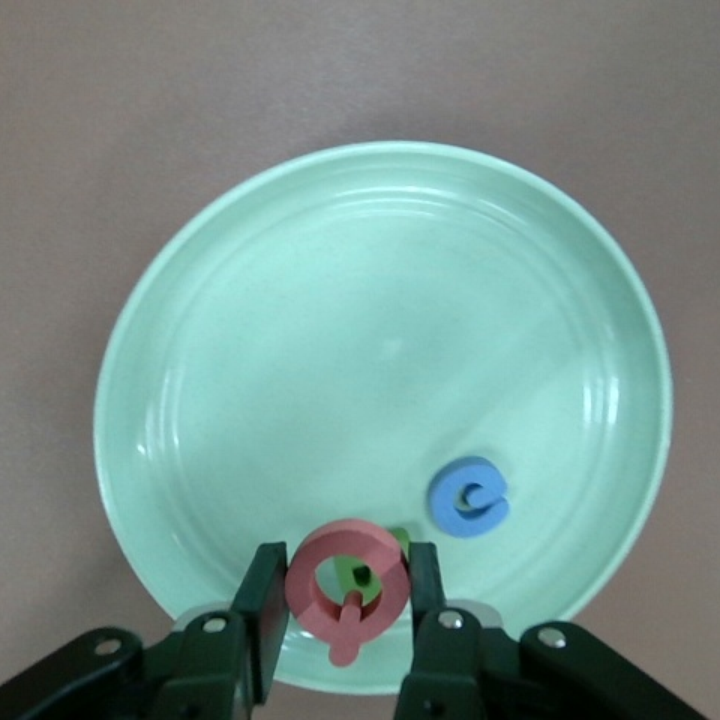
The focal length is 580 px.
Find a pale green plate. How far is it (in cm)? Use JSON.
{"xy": [386, 311], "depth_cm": 20.9}
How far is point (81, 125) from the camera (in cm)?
18.6
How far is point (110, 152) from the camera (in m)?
0.189
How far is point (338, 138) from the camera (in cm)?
19.7
